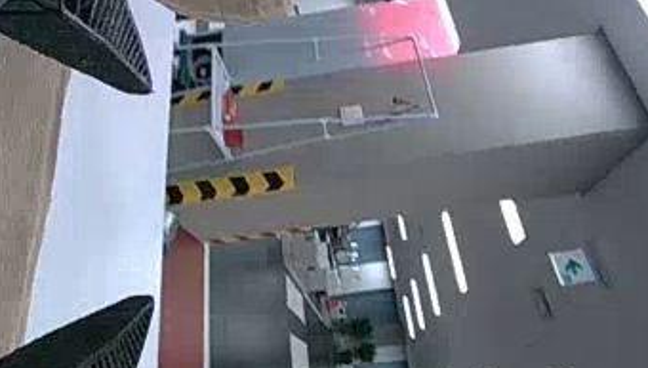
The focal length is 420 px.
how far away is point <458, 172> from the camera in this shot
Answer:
It's 7.9 ft away.
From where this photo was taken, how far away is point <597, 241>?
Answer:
About 9.2 ft from the camera.
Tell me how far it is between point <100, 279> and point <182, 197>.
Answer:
Looks like 6.6 ft.
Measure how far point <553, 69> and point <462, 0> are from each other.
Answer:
About 9.3 ft.
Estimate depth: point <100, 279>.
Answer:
About 1.2 ft.
